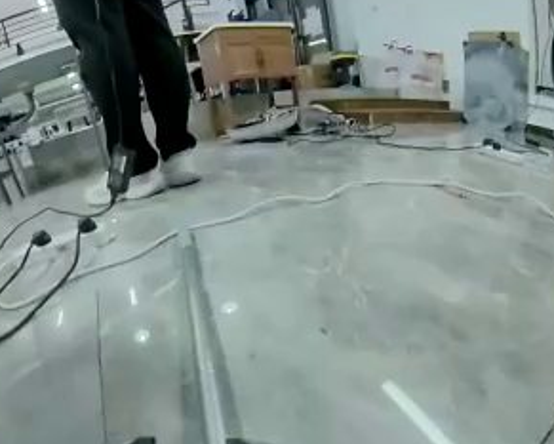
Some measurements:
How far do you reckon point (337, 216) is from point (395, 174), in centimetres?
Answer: 37.5
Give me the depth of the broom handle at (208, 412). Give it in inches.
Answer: 6.9
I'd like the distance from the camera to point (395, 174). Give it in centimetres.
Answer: 82.1
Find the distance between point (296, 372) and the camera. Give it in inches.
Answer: 8.5
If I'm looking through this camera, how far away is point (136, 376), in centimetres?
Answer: 20.3
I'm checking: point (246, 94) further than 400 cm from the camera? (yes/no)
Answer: no
